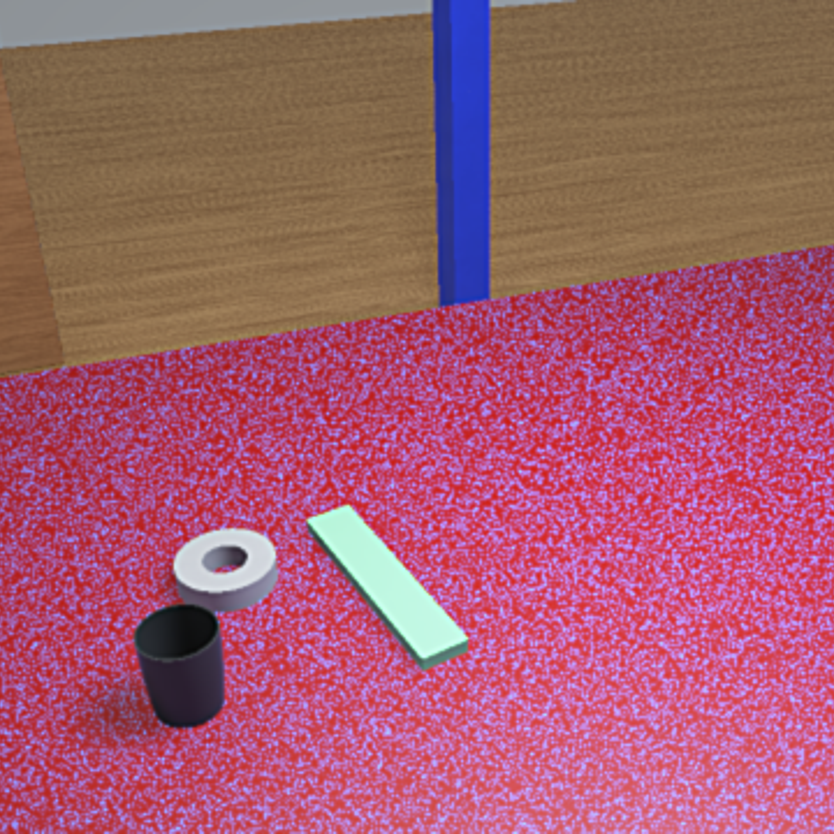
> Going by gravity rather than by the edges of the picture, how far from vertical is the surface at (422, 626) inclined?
90 degrees
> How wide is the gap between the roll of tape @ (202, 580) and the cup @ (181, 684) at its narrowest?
2.4 inches
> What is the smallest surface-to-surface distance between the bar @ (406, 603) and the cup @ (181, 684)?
4.5 inches
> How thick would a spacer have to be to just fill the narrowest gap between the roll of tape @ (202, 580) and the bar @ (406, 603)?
1.5 inches
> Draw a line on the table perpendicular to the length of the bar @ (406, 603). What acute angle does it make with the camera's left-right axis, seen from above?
28 degrees
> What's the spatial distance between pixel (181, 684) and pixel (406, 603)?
6.6 inches
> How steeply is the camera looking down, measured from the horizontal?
32 degrees
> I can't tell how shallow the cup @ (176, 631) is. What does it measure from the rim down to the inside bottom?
2.3 inches
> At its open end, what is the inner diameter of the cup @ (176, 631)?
1.9 inches
